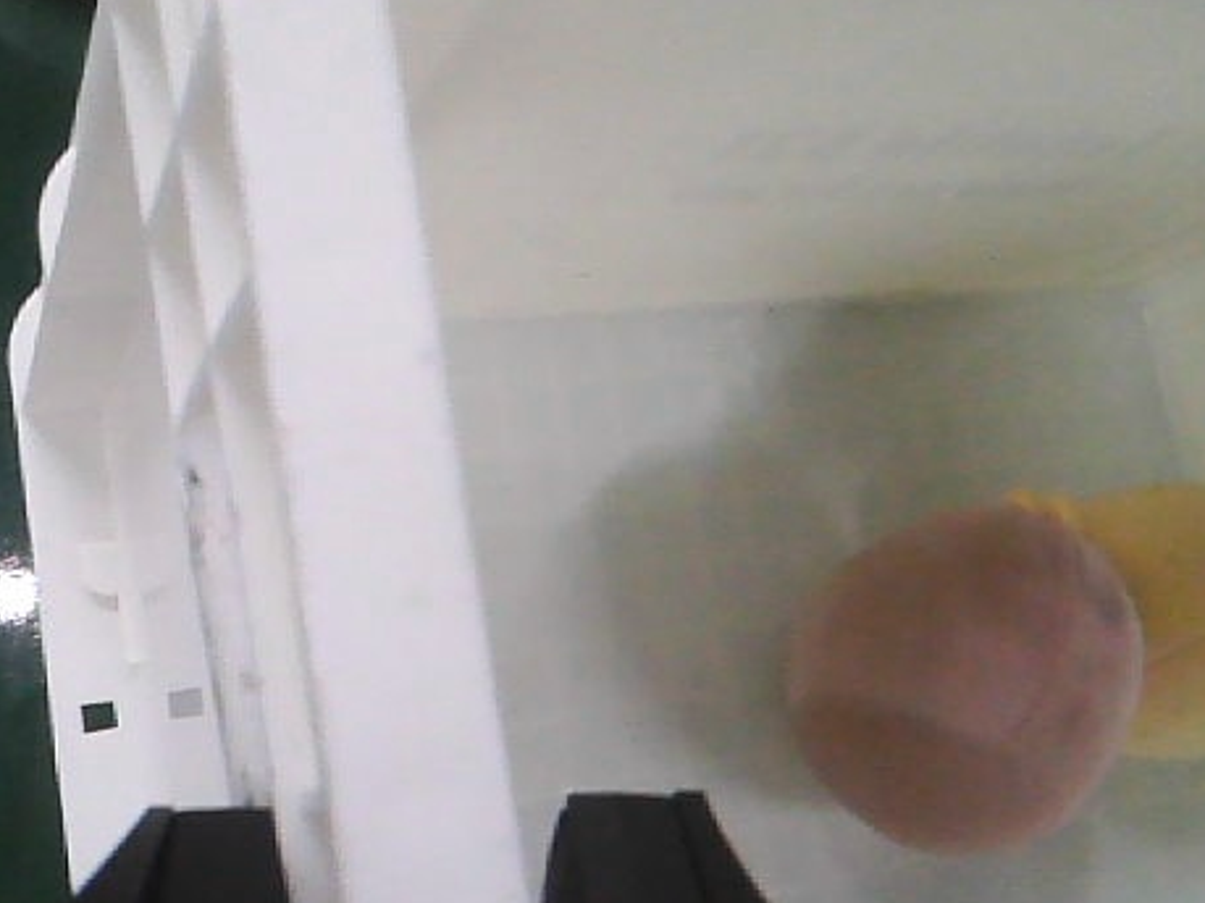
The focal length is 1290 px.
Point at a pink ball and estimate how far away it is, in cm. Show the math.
Pixel: (964, 662)
Opposite edges: (859, 812), (1080, 535)
Size in the image = √((1080 − 859)² + (812 − 535)²) = 354 px
Physical size ≈ 8.3 cm
Distance = focal length × physical size ÷ size in the image = 1290 × 8.3 ÷ 354 = 30.2 cm
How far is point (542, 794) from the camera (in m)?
0.328
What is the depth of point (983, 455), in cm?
39.5
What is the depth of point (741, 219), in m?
0.318
